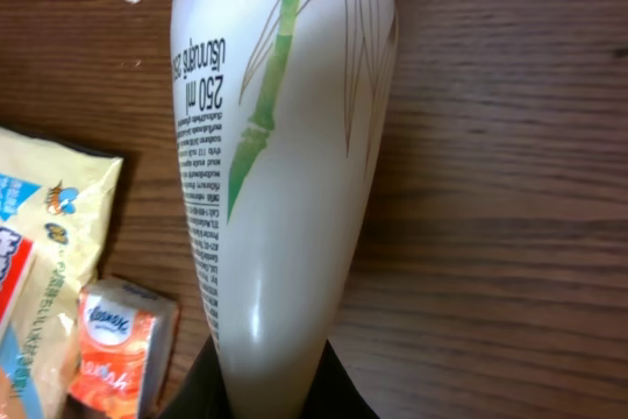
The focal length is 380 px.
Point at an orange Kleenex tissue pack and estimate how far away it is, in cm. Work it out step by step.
Pixel: (126, 314)
Endpoints: (79, 341), (167, 359)
Size in the image = √((167 − 79)² + (359 − 341)²) = 90 px
True size ≈ 5.0 cm
Distance from the camera = focal length × true size / size in the image = 380 × 5.0 / 90 = 21.1 cm
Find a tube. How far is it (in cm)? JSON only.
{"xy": [284, 62], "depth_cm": 5.7}
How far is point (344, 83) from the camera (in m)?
0.060
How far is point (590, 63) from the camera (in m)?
0.139
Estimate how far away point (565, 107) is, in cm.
14.4
